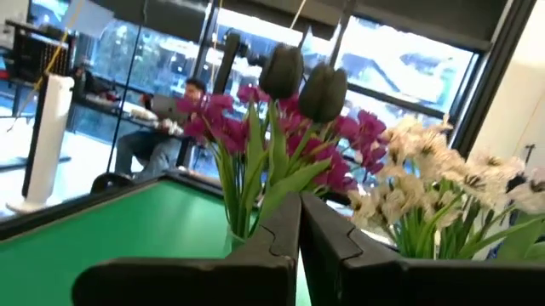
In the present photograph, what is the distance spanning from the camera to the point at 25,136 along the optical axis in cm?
320.1

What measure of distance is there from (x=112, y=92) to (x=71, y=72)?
69.4cm

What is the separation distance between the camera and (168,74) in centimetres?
383.9

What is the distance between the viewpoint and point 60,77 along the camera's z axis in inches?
76.33

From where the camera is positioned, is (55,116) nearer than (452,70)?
Yes

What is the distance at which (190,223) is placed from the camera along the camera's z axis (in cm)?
62.2

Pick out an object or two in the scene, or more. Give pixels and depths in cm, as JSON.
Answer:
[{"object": "seated person", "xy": [160, 156], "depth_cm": 258.1}]

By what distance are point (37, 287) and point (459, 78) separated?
453.7cm

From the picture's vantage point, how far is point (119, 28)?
3800 millimetres

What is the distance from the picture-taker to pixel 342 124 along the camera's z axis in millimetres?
258

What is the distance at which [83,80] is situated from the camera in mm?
2190

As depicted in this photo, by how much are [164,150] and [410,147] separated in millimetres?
2594

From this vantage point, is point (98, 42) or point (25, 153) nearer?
point (25, 153)

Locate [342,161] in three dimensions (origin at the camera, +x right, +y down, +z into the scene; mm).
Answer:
(63, 5, 255)

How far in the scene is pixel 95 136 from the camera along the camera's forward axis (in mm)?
3544

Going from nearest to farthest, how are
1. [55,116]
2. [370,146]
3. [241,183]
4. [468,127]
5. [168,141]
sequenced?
[370,146] < [241,183] < [468,127] < [55,116] < [168,141]

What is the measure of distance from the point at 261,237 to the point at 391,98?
418.6 cm

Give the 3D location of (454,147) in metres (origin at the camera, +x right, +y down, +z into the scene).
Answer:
(0.453, -0.020, 0.691)
